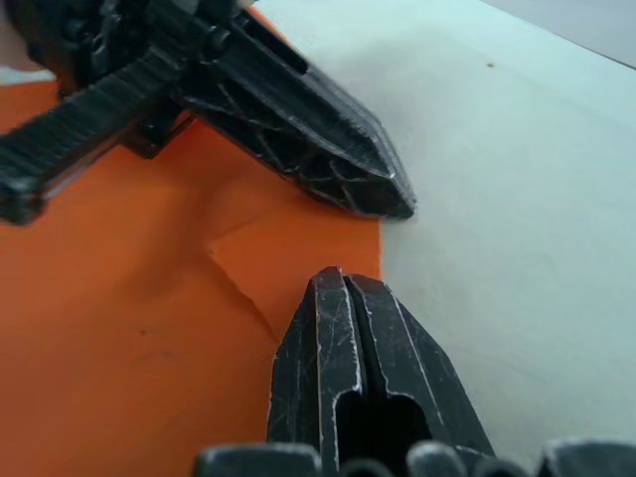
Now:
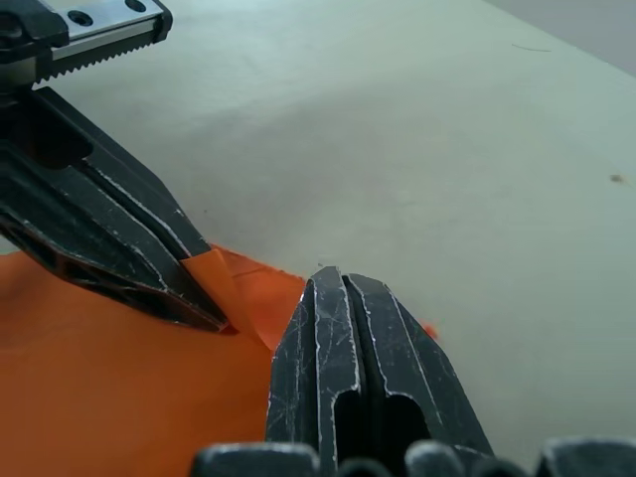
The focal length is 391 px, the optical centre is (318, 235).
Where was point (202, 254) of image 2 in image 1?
moved
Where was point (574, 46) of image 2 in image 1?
out of view
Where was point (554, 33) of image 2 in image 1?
out of view
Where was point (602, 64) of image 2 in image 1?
out of view
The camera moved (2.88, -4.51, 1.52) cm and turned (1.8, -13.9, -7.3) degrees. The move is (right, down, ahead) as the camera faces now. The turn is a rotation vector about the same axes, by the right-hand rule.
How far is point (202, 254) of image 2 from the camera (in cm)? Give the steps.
In image 1: it moved, so can't triangulate
Depth by eye ~ 10.2 cm
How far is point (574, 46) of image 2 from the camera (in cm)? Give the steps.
In image 1: out of view, so can't triangulate
Depth by eye ~ 28.2 cm
